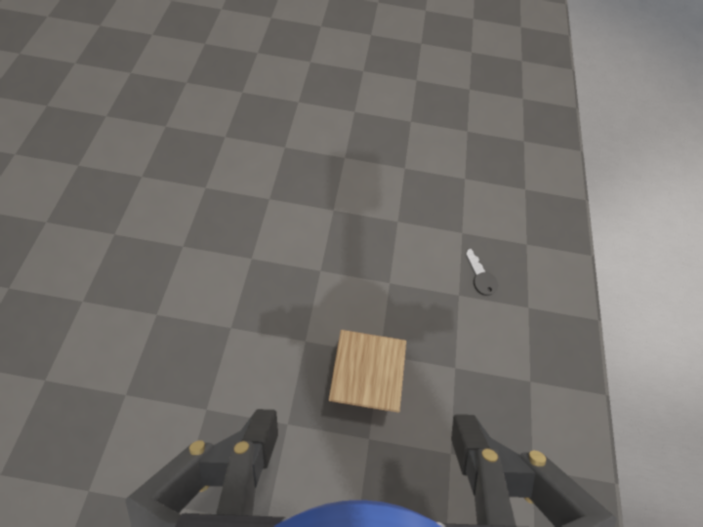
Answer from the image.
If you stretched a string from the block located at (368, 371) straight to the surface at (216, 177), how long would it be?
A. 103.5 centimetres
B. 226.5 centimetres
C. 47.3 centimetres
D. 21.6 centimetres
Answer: D
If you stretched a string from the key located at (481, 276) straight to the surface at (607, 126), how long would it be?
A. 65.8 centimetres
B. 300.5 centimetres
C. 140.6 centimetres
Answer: C
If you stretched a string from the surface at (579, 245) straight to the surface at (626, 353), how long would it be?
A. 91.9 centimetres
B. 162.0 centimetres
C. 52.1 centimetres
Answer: A
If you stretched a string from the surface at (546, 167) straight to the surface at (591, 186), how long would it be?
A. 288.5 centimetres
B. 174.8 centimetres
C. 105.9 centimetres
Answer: C
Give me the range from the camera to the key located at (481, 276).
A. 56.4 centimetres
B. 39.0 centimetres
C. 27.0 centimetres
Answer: C
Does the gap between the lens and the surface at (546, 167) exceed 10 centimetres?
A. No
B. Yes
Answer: B
